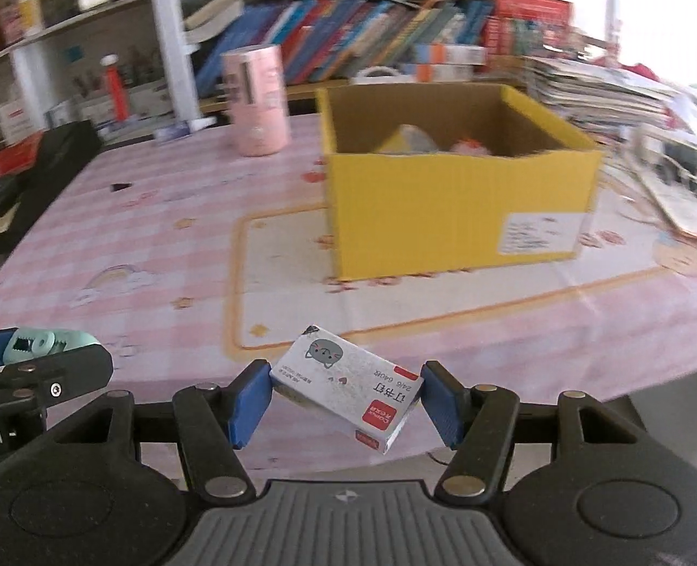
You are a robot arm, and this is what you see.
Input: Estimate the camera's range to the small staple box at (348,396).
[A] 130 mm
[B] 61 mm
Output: A
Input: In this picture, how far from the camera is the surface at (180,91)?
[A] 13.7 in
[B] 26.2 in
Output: B
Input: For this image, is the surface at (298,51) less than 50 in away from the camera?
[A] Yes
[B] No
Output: A
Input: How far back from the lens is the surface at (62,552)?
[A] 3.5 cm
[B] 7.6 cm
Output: A
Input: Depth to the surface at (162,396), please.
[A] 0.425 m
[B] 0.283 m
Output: B
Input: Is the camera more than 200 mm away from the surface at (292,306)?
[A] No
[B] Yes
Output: B
